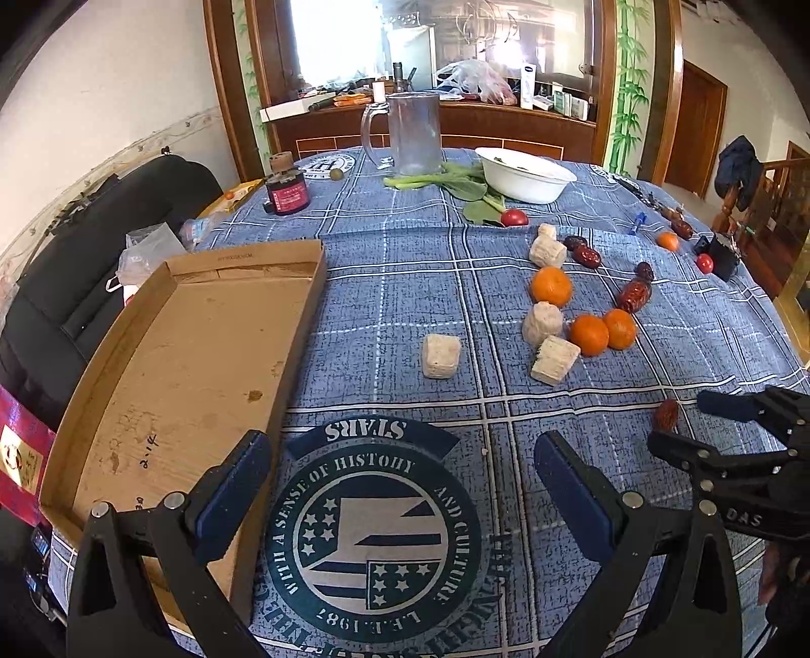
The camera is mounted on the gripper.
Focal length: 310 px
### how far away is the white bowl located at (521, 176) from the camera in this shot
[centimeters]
Roughly 33.5 cm from the viewpoint.

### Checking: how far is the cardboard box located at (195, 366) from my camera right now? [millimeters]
214 mm or so.

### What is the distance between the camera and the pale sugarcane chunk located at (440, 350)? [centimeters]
I'd say 19.1 cm.

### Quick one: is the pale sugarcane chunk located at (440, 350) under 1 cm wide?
no

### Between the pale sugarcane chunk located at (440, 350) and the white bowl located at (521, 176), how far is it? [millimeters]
Roughly 288 mm.

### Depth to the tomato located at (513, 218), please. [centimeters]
It's about 31.2 cm away.

